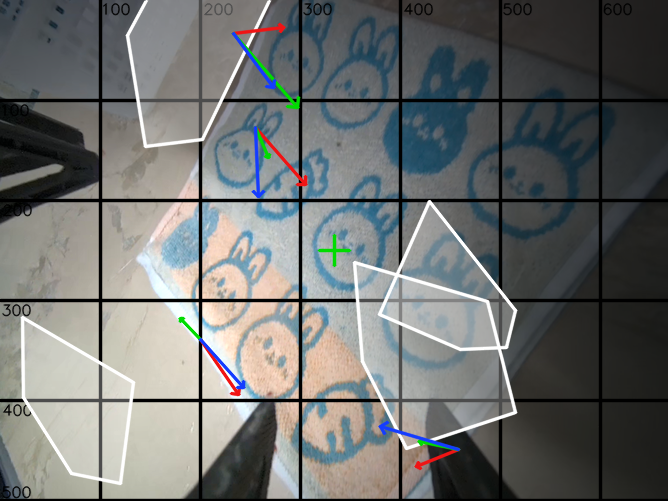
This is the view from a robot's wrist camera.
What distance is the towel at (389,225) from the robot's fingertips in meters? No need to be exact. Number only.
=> 0.11
